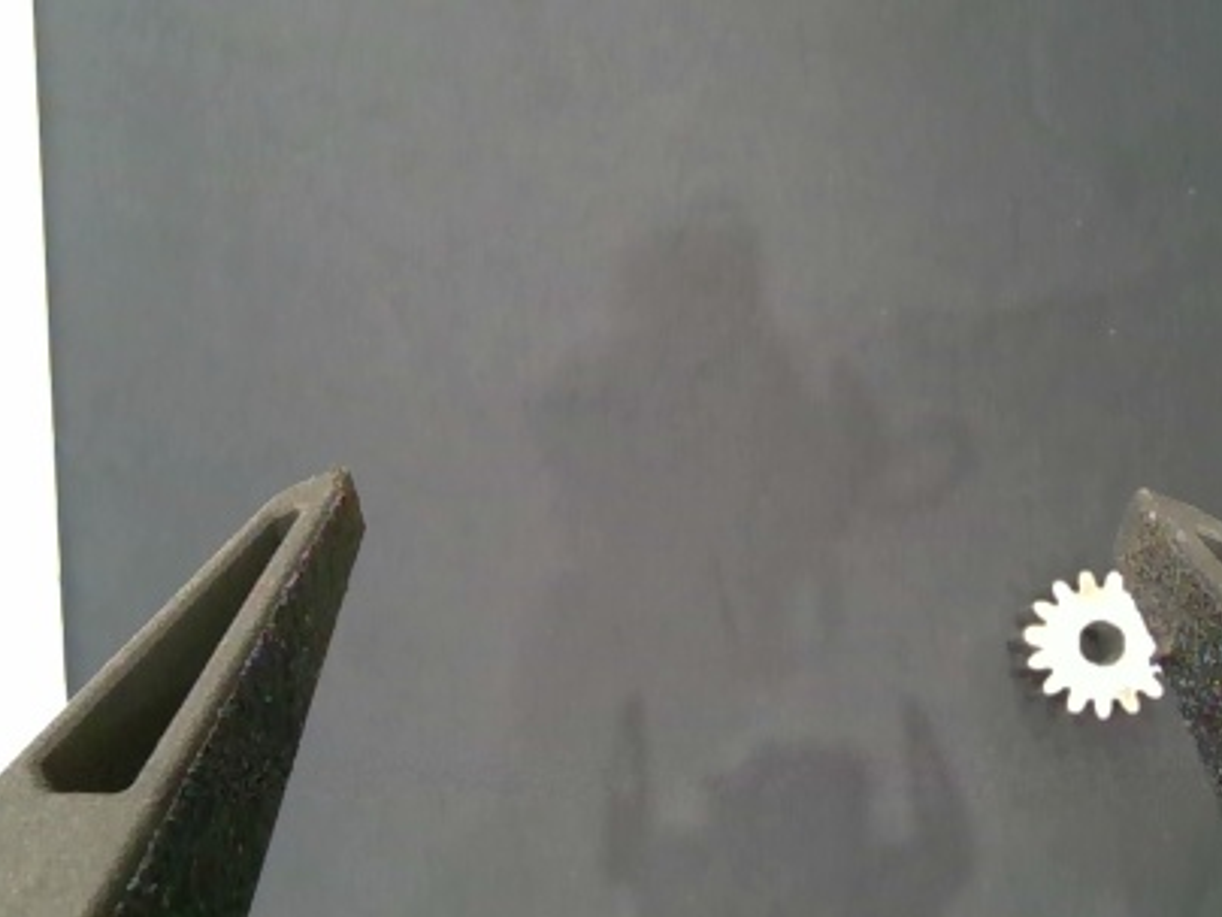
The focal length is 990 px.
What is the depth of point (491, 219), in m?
0.431
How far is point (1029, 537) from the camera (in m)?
0.378
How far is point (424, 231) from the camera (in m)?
0.434
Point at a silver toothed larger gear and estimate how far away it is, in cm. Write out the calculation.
Location: (1093, 649)
Edges: (1056, 582), (1117, 704)
Span in pixels = √((1117 - 1056)² + (704 - 582)²) = 136 px
True span ≈ 4.7 cm
Distance = focal length × true span / span in pixels = 990 × 4.7 / 136 = 34.2 cm
